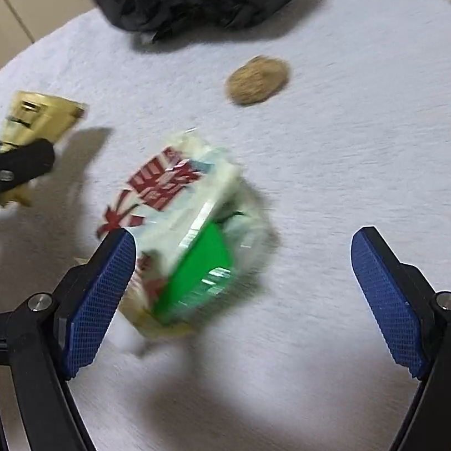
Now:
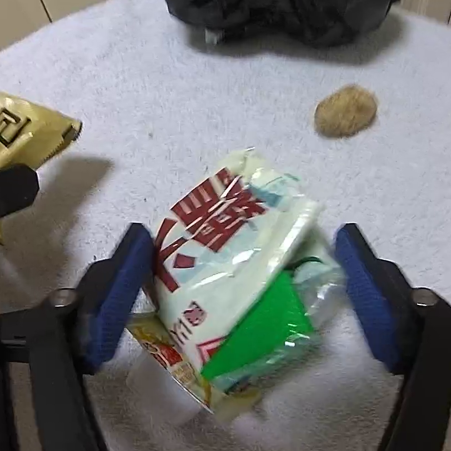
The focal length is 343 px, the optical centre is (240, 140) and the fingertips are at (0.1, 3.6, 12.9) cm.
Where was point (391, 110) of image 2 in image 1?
[303, 72]
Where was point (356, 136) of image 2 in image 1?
[268, 100]
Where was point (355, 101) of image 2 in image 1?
[260, 70]
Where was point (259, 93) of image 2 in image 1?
[186, 78]
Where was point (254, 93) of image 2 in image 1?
[182, 80]
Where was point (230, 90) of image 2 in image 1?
[163, 80]
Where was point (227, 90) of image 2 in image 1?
[160, 81]
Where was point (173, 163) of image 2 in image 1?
[117, 148]
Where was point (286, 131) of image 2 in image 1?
[207, 107]
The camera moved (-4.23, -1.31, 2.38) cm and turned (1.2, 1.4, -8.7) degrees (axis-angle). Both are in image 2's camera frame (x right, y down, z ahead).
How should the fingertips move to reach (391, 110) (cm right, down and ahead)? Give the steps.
Same point in image 1: (303, 72)
Lens distortion: too large to triangulate
Estimated depth ≈ 16.4 cm
Right of the camera ≈ 7.8 cm
Down from the camera ≈ -1.6 cm
Offset = (right, down, depth) - fingertips = (7.8, -1.6, 16.4) - (0.1, 3.6, 12.9) = (7.7, -5.2, 3.5) cm
Between the fingers? no
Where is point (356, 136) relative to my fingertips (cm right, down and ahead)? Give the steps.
Same point in image 1: (268, 100)
Lens distortion: small
Without the rotation = (268, 100) rotated by (-1.2, -1.4, 8.7) degrees = (265, 111)
Disparity in x = 265 - 356 = -91 px
Pixels from centre = 265 - 240 = 25 px
Depth = (focal length · move right - pixels from centre · move ahead) / disparity = (343 · (-4.23) - 25 · 2.38) / (-91) = (-1450.89 - 59.5) / (-91) = -1510.39 / (-91) = 16.6 cm
Right of the camera ≈ 5.8 cm
Down from the camera ≈ -0.2 cm
Offset = (right, down, depth) - fingertips = (5.8, -0.2, 16.6) - (0.1, 3.6, 12.9) = (5.7, -3.8, 3.7) cm
Between the fingers? no
